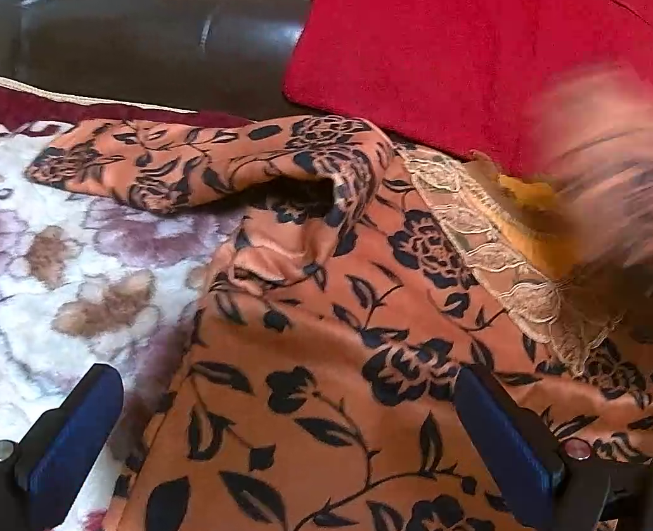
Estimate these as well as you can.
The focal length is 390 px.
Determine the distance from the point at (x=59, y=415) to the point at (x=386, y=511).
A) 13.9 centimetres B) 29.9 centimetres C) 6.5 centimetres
A
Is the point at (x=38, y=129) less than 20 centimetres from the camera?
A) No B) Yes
A
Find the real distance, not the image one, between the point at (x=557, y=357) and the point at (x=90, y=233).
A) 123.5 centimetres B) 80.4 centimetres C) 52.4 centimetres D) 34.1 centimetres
D
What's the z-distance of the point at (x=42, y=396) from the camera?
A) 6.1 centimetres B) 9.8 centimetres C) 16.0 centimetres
C
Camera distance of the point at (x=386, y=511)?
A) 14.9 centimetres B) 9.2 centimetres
A
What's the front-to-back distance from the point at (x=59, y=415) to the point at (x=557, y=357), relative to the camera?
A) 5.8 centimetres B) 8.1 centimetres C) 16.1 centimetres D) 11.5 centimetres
C
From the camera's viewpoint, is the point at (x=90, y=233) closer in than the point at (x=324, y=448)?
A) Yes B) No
B
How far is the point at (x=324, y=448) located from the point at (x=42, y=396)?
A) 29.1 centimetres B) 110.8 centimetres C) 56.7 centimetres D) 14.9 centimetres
D
